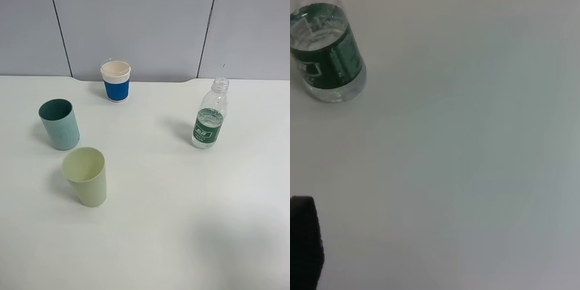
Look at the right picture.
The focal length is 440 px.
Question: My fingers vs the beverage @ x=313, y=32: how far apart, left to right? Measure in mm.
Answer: 147 mm to the left

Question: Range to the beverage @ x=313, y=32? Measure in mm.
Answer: around 352 mm

